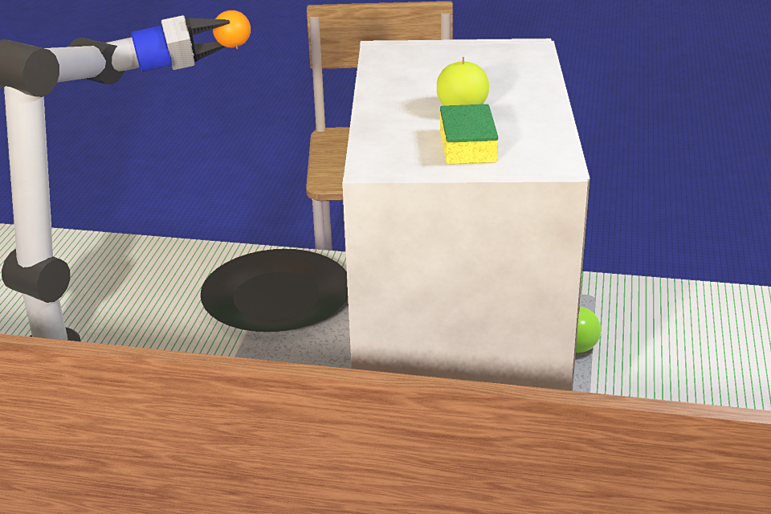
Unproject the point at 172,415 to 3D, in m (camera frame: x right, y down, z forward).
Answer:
(-0.225, 0.167, 1.205)

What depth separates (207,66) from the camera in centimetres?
514.2

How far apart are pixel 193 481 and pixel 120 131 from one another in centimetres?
352.3

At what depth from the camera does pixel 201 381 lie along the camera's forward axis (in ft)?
3.845

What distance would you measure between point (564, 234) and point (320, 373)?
17.03 inches

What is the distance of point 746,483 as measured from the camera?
110.7 cm

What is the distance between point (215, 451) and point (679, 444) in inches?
18.90

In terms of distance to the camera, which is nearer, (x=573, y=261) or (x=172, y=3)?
(x=573, y=261)

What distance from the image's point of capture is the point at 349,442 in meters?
1.177

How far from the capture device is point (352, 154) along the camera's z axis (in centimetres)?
147.0

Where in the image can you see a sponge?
[468, 134]

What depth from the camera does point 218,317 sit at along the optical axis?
74.38 inches

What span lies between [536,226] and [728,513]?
1.454ft

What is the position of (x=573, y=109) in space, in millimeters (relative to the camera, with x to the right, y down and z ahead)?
(768, -601, 4661)

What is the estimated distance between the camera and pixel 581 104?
4.699 metres

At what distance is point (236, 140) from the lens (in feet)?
14.719

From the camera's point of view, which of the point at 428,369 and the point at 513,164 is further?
the point at 428,369
